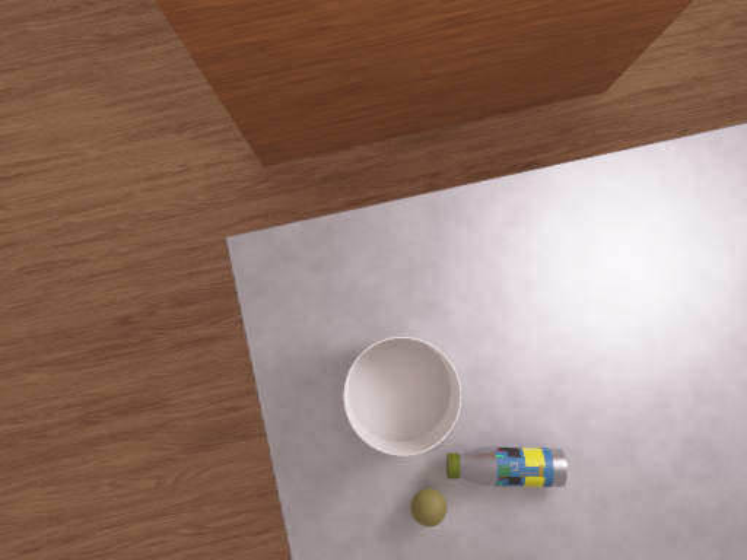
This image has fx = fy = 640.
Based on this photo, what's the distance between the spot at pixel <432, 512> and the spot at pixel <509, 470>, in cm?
10.1 cm

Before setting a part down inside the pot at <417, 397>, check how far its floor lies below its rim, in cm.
7.7 cm

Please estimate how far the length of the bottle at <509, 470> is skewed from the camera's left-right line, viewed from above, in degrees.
1 degree

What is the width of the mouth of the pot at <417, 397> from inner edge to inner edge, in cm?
12.8 cm

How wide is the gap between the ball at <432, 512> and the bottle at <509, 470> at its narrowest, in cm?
1.9 cm

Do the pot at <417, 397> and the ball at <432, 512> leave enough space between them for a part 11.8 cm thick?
nope

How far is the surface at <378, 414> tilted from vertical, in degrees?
90 degrees

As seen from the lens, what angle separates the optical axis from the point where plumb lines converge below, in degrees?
5 degrees

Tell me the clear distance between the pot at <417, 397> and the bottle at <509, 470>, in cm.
2.7 cm

